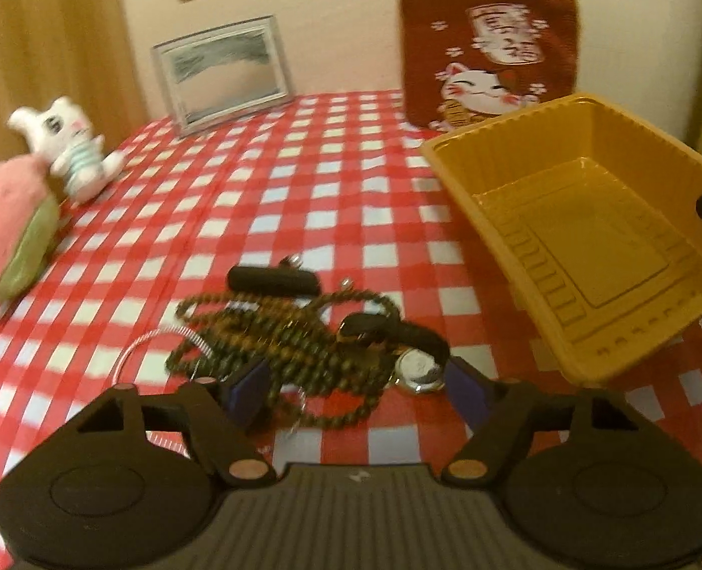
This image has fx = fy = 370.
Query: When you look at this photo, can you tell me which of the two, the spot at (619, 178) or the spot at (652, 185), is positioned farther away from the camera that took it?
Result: the spot at (619, 178)
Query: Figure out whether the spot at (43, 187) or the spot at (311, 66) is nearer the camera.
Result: the spot at (43, 187)
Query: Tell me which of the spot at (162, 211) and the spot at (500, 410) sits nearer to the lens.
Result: the spot at (500, 410)
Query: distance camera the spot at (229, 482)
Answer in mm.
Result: about 58 mm
